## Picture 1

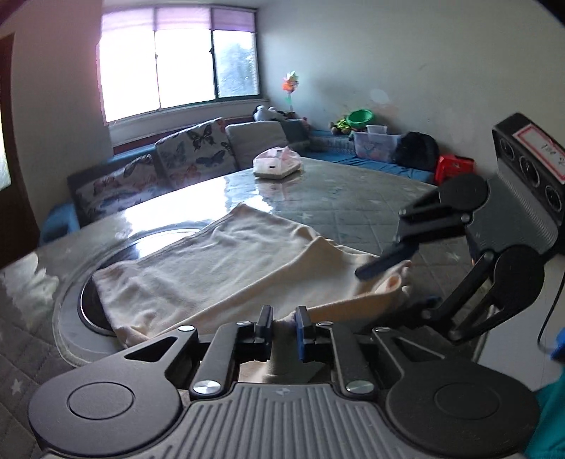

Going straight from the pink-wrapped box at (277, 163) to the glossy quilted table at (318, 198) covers 0.6ft.
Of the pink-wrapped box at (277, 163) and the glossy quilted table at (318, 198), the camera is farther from the pink-wrapped box.
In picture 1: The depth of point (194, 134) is 5.9ft.
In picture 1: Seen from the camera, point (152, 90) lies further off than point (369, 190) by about 5.4ft.
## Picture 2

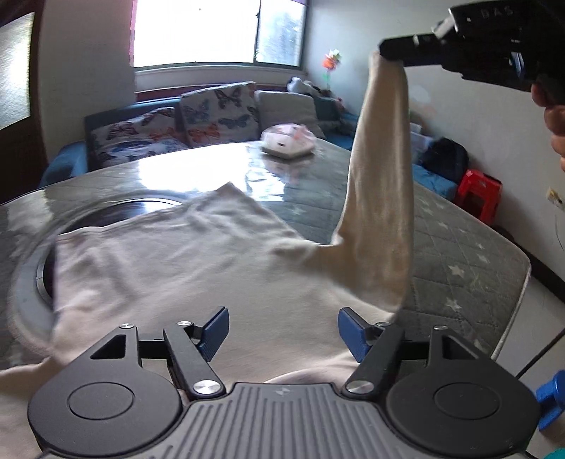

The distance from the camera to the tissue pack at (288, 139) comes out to 1.8ft.
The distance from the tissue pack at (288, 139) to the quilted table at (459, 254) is 1.4ft.
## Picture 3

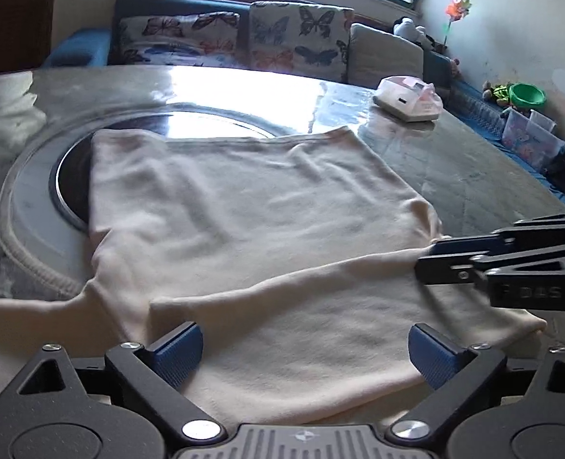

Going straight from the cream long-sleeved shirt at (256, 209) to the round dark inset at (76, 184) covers 0.5ft.
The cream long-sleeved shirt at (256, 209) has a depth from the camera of 0.9ft.
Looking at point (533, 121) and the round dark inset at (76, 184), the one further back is point (533, 121).
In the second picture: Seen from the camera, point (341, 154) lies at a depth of 2.1ft.
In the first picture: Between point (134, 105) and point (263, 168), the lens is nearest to point (263, 168).
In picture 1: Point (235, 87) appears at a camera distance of 9.3ft.
